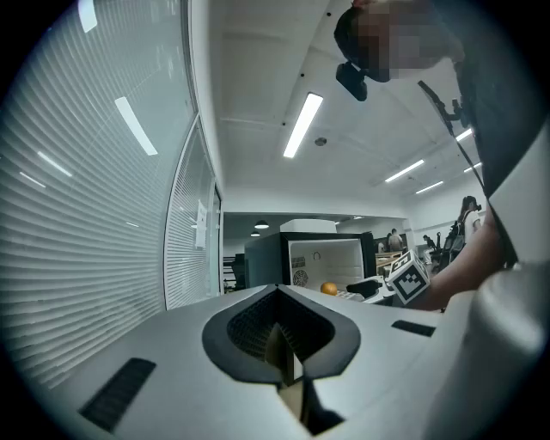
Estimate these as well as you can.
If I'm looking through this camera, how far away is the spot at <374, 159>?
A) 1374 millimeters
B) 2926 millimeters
B)
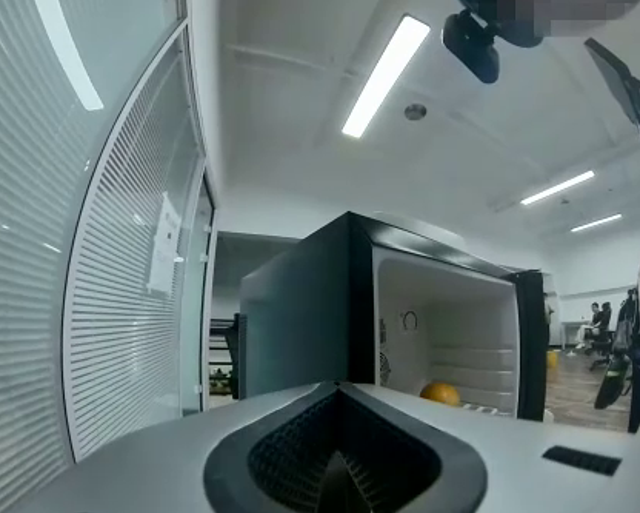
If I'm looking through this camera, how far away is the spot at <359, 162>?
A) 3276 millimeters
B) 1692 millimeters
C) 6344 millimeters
A)
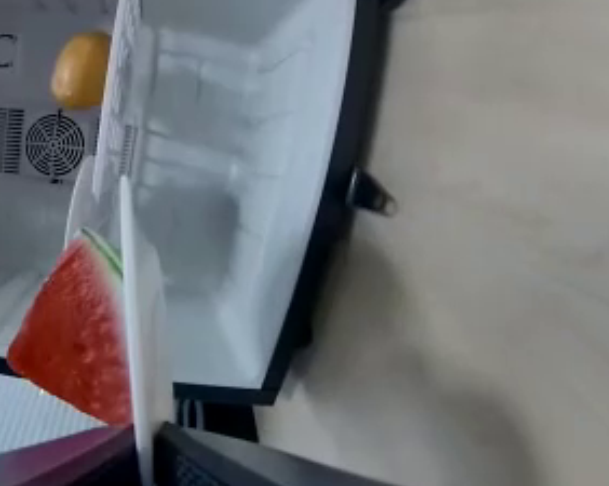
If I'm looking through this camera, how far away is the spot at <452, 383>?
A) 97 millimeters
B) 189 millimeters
B)
